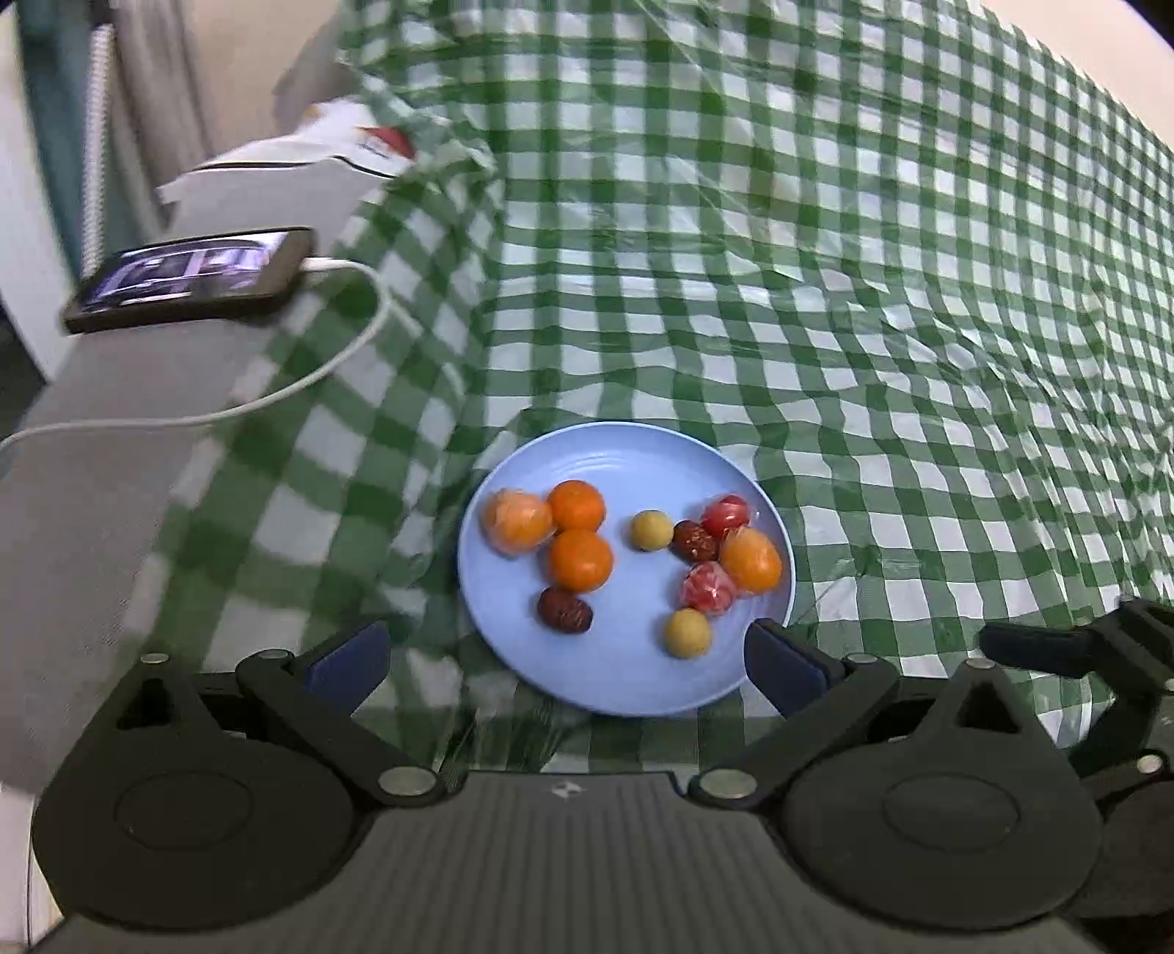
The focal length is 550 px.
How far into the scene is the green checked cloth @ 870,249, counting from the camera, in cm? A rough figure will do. approximately 55cm
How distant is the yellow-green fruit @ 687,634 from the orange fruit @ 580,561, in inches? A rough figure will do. approximately 3in
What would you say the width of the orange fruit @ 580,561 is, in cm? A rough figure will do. approximately 4cm
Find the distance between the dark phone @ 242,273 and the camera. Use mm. approximately 237mm
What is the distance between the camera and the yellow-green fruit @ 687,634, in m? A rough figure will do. approximately 0.29m
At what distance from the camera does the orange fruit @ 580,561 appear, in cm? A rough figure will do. approximately 30cm
